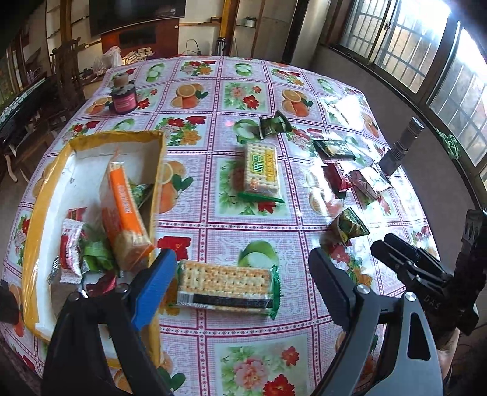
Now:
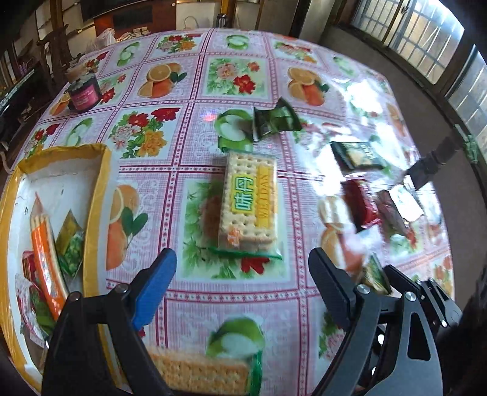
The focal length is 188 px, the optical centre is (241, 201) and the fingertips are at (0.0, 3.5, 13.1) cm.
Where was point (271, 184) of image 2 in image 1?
[274, 159]
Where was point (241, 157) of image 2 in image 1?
[254, 144]
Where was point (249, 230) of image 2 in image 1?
[262, 182]
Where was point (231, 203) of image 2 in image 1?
[251, 168]
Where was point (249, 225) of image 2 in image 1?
[262, 180]
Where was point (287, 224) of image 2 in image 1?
[285, 185]
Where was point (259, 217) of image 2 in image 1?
[268, 176]
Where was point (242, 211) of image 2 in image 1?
[258, 172]
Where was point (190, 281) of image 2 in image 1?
[225, 216]
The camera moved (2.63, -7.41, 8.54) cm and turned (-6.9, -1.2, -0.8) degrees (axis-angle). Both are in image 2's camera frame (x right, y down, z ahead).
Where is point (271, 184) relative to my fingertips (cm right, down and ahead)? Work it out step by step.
In image 1: (274, 159)
Lens distortion: small
Corrected for the turn = (274, 159) rotated by (6.9, 1.2, 0.8) degrees = (280, 135)
Shift in y = 135 - 184 = -49 px
Pixels from centre = 135 - 201 = -66 px
Depth = (focal length * move down - pixels from centre * move ahead) / shift = (188 * (-7.41) - (-66) * 8.54) / (-49) = (-1393.08 - (-563.64)) / (-49) = -829.44 / (-49) = 16.9 cm
Right of the camera = (x - centre x) * depth / focal length = (271 - 241) * 16.9 / 188 = 2.7 cm
Down from the camera = (y - centre y) * depth / focal length = (184 - 201) * 16.9 / 188 = -1.5 cm
From the fingertips = (right, down, depth) - fingertips = (2.7, -1.5, 16.9) - (0.0, 3.5, 13.1) = (2.7, -5.0, 3.8) cm
Between the fingers? no
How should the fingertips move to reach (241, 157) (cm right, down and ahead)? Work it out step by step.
In image 1: (254, 144)
Lens distortion: small
Corrected for the turn = (254, 144) rotated by (6.9, 1.2, 0.8) degrees = (260, 118)
Shift in y = 118 - 157 = -39 px
Pixels from centre = 118 - 201 = -83 px
Depth = (focal length * move down - pixels from centre * move ahead) / shift = (188 * (-7.41) - (-83) * 8.54) / (-39) = (-1393.08 - (-708.82)) / (-39) = -684.26 / (-39) = 17.5 cm
Right of the camera = (x - centre x) * depth / focal length = (241 - 241) * 17.5 / 188 = 0.0 cm
Down from the camera = (y - centre y) * depth / focal length = (157 - 201) * 17.5 / 188 = -4.1 cm
From the fingertips = (right, down, depth) - fingertips = (0.0, -4.1, 17.5) - (0.0, 3.5, 13.1) = (0.0, -7.6, 4.4) cm
Between the fingers? no
